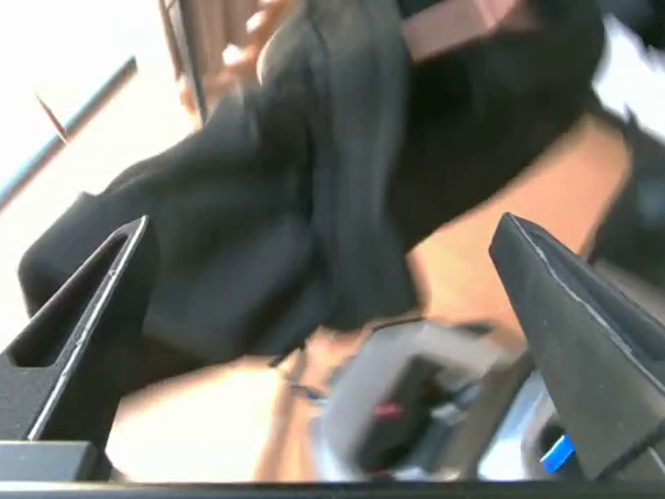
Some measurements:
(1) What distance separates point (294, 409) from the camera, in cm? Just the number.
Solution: 120.0
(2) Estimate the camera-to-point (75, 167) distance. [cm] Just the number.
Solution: 123.3
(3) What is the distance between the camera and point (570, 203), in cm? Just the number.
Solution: 144.3
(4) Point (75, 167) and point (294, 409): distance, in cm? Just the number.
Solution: 91.9
